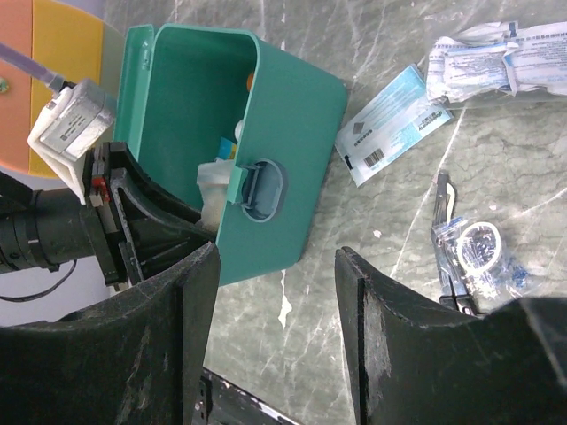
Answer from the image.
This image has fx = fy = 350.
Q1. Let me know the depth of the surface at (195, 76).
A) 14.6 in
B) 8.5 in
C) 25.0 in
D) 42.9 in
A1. A

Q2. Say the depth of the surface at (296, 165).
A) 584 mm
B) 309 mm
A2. B

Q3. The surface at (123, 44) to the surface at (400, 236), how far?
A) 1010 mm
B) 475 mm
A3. B

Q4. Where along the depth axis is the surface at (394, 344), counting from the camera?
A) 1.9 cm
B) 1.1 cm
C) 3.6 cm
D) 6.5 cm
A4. D

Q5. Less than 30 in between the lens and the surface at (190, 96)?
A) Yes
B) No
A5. A

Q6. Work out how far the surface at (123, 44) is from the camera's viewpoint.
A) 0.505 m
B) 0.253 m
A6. A

